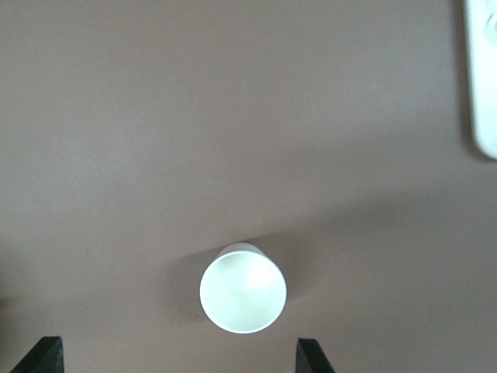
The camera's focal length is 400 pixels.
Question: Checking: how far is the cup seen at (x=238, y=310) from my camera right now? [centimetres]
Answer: 36.3 centimetres

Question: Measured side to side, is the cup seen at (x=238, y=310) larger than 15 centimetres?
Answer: no

